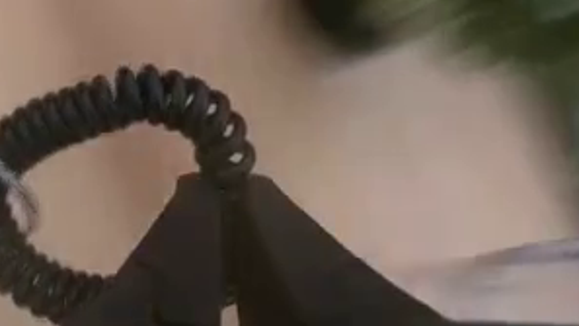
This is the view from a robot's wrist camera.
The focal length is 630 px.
In this picture, how far from the camera is pixel (149, 258)? I need it in meters. Roughly is fine.
=> 0.07 meters
depth check: pixel (472, 2) vs pixel (240, 176), which is farther
=> pixel (472, 2)
Which is the closer of the two, pixel (256, 237) or pixel (172, 147)?
=> pixel (256, 237)
